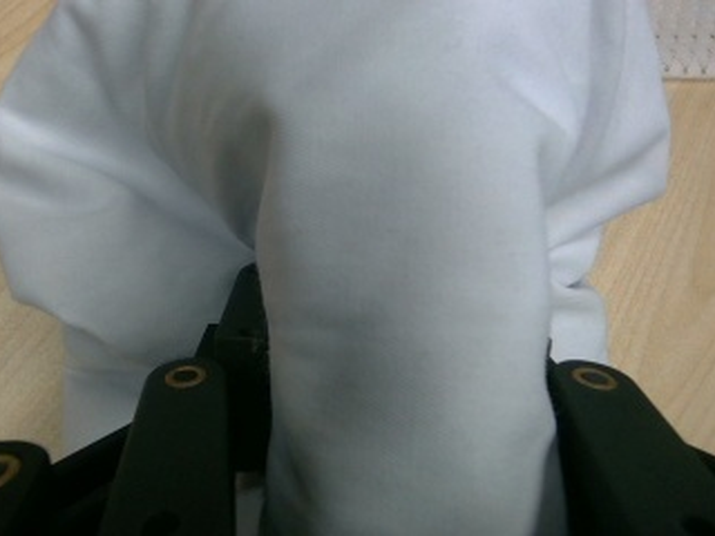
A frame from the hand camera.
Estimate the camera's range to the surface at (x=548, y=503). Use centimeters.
6.3 centimeters, roughly.
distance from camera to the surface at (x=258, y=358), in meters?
It's about 0.078 meters away.
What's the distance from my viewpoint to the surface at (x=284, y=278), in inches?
That's 2.5 inches.
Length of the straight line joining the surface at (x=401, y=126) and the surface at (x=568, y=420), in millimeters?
Straight line: 45 millimeters.
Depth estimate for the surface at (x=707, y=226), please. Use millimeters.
That's 159 millimeters.
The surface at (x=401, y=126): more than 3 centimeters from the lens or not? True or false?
True.
